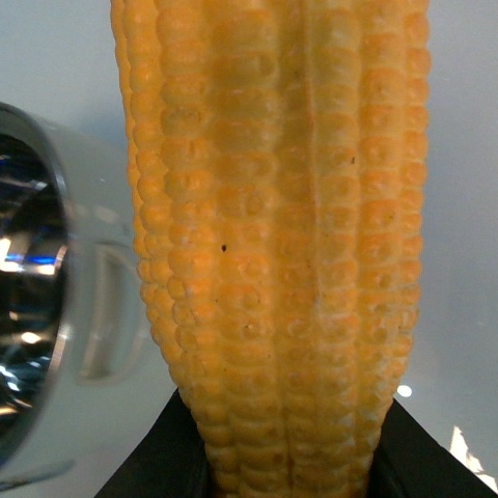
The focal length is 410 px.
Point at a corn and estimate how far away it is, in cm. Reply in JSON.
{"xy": [277, 113], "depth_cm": 5.8}
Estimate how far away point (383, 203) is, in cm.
6.1
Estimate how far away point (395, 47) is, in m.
0.06
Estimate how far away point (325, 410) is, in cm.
6.2
